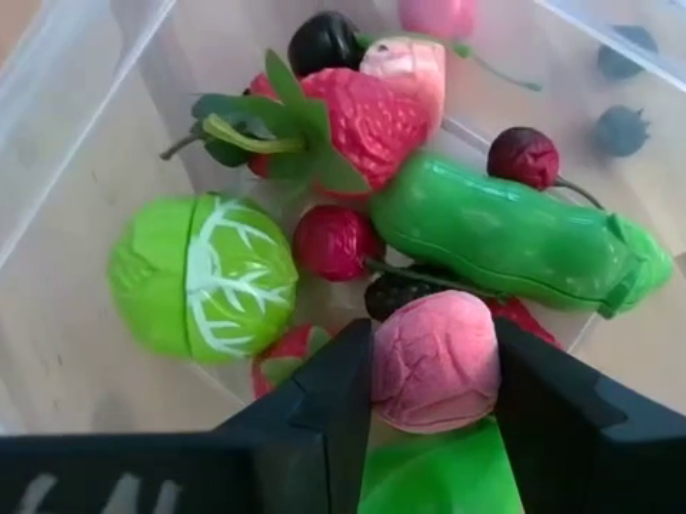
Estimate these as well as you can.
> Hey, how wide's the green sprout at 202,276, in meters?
0.048 m
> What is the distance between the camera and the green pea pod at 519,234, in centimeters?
11.3 cm
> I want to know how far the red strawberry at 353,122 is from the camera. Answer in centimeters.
10.9 cm
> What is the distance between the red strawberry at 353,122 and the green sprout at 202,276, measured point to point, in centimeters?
5.3 cm
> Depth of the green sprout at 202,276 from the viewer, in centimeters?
11.5 cm
